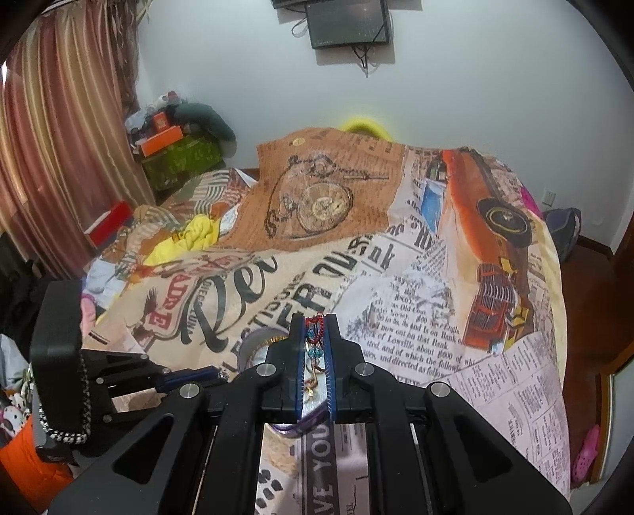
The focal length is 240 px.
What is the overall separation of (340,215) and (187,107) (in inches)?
55.53

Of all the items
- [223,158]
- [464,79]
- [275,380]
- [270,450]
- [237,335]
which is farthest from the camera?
[223,158]

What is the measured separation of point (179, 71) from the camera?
1.207 metres

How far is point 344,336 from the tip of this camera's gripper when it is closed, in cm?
13.0

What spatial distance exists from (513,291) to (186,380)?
40.5 centimetres

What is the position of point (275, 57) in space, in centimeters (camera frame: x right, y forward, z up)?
(-18.9, 102.9, 117.4)

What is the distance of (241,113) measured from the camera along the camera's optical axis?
136.6cm

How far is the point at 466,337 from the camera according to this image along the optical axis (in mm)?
211

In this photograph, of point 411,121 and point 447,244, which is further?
point 411,121

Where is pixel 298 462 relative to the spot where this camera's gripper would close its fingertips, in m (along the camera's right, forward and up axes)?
(-0.010, 0.021, -0.128)

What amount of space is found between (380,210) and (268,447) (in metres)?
0.407

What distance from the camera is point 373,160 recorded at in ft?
1.888

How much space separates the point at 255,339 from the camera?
0.220m

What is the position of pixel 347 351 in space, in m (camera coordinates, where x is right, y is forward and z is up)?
(0.015, 0.092, -0.036)

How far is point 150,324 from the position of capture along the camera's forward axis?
0.935 feet

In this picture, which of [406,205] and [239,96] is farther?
[239,96]

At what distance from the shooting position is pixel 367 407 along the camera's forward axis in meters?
0.065

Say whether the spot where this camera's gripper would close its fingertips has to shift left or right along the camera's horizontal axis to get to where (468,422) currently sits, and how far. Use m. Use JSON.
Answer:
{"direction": "right", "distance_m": 0.045}

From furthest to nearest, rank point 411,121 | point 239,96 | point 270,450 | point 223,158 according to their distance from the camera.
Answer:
point 223,158, point 239,96, point 411,121, point 270,450

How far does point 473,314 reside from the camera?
226 mm

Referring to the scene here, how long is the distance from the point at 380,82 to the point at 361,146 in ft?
2.353

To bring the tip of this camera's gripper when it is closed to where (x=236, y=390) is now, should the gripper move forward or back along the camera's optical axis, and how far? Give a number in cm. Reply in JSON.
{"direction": "back", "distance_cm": 6.2}

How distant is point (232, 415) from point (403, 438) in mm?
47

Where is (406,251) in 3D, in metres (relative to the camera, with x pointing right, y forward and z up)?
(0.145, 0.344, 0.015)

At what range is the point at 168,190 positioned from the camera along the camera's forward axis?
1.470 metres

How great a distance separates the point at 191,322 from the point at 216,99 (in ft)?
5.452

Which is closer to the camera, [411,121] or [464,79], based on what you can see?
[464,79]
